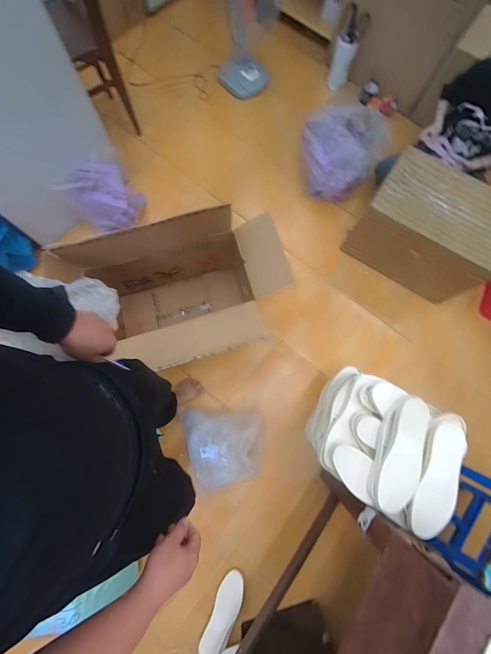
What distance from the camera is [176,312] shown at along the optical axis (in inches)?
49.80

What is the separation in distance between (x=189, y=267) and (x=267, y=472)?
926 mm

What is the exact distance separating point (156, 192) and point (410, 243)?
1311 millimetres

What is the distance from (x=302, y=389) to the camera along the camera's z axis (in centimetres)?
120.8

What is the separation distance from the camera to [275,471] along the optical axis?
1.11m

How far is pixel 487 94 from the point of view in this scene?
1.20 meters

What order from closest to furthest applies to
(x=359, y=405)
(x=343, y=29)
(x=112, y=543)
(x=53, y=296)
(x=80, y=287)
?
(x=112, y=543)
(x=53, y=296)
(x=80, y=287)
(x=359, y=405)
(x=343, y=29)

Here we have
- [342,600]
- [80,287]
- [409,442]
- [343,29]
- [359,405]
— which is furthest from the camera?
[343,29]

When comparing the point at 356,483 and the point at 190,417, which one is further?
the point at 190,417

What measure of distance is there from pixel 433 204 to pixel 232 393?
3.794 feet

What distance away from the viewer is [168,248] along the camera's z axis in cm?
98.4

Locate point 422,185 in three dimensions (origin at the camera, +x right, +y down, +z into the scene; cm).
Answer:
(73.6, -58.9, 113.0)

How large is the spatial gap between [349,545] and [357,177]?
5.143 ft

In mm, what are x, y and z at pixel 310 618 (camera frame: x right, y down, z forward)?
(229, 1032, 960)

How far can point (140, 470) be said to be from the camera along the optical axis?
0.42m

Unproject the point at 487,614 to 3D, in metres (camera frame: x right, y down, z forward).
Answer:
(0.379, 0.449, 0.424)

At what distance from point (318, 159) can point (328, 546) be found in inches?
66.33

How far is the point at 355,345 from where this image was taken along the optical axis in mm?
1298

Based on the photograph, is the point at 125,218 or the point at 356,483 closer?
the point at 356,483

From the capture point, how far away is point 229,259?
1200 mm

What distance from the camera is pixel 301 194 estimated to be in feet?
4.61

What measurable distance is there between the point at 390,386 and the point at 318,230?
0.91 m

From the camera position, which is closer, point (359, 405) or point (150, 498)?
point (150, 498)
